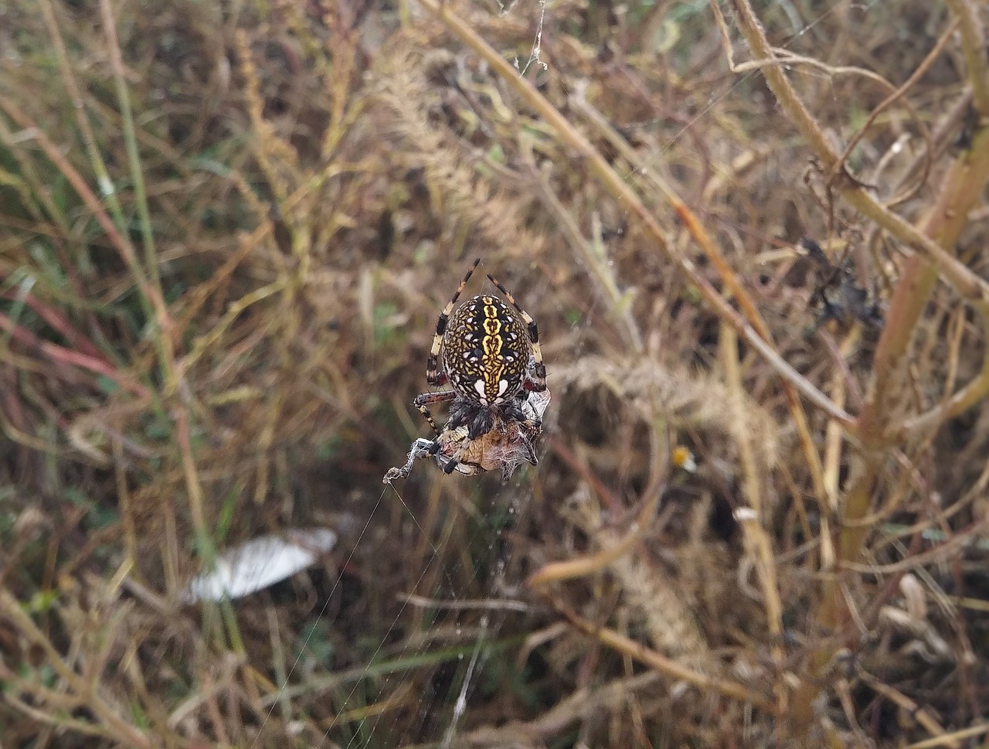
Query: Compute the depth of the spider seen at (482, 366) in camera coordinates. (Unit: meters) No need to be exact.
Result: 0.16
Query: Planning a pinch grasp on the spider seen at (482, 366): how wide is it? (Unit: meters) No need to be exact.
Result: 0.02
